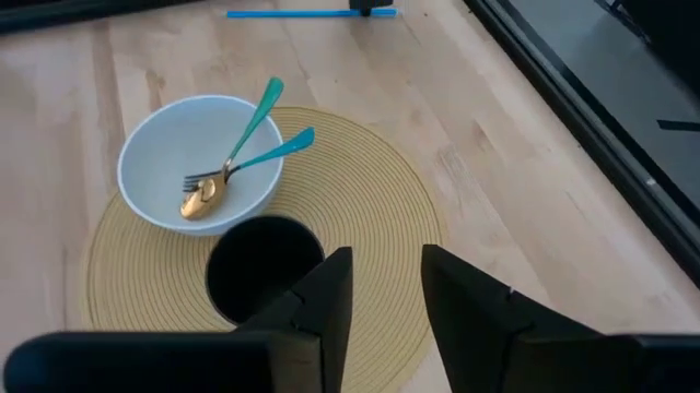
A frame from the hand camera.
Input: Give the lateral move that would center the gripper on the bowl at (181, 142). Answer in a sentence.
Output: To line the gripper up with the bowl, it needs to move 0.191 metres to the left.
Input: How far is the fingertip position from the cup? Answer in a sentence.
Output: The Euclidean distance from the gripper fingertips to the cup is 0.171 metres.
Input: left or right for the blue handle at (300, 142)
Answer in a sentence.
Output: In the photo, the blue handle at (300, 142) is found to the left of the gripper.
Input: If the hand keeps moving straight where it points, how far until the fingertips are level with the bowl? Answer in a sentence.
Output: Along the gripper's pointing direction, the bowl lies ahead of the fingertips by 0.270 metres.
Input: If the gripper moves 0.089 metres in the direction it points, is it still short of the blue handle at (300, 142), or not? True or false?
Output: true
